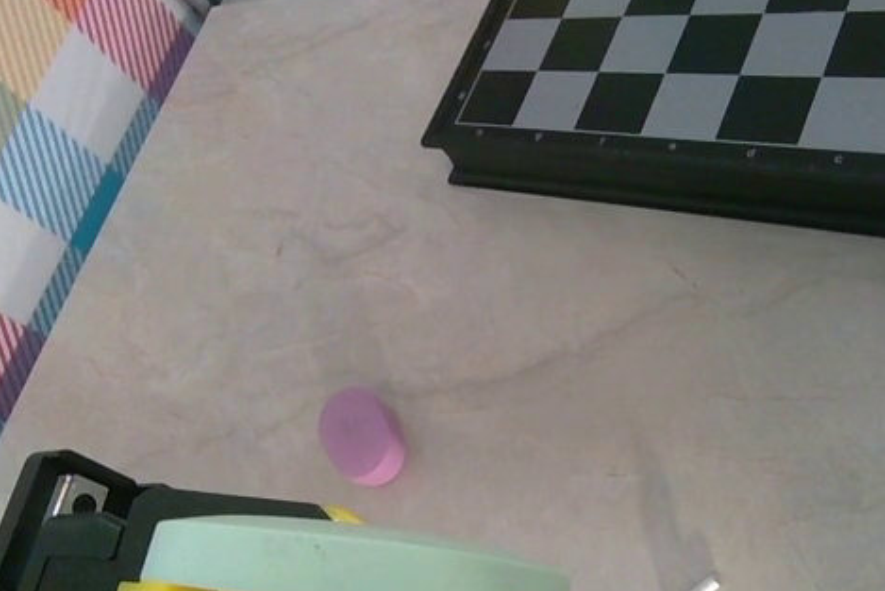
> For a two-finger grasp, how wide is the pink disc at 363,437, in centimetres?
I'd put it at 4.5cm.
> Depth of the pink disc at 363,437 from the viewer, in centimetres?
I'd say 41.6cm.
